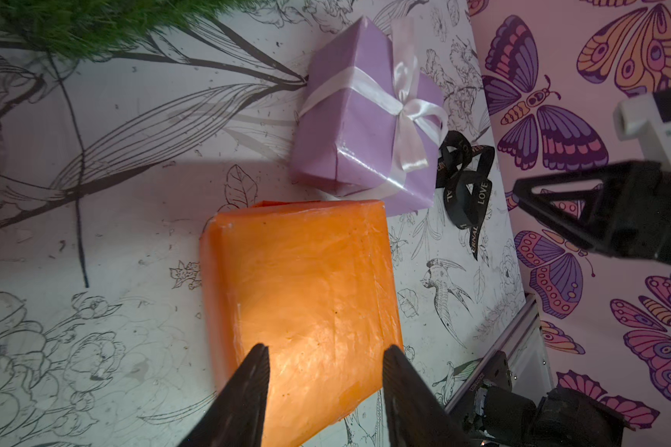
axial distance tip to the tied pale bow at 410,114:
0.18 m
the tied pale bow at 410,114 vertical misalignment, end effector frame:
Up: 0.06 m
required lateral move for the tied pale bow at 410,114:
Right
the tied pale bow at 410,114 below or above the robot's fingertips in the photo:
Above
